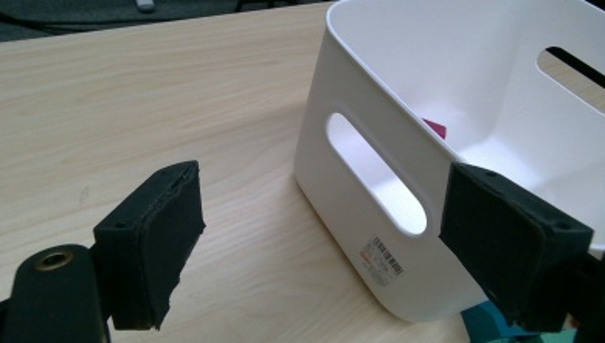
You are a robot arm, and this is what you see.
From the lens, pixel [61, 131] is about two hundred eighty-one millimetres away.
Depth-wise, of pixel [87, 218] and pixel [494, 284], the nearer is pixel [494, 284].
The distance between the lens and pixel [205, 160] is two hundred ninety-two millimetres.
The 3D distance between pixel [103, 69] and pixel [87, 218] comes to one hundred seventy-five millimetres.
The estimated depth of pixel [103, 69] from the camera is three hundred thirty-five millimetres.
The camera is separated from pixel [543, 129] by three hundred thirty-three millimetres.
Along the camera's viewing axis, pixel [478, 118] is three hundred seventy-four millimetres out.
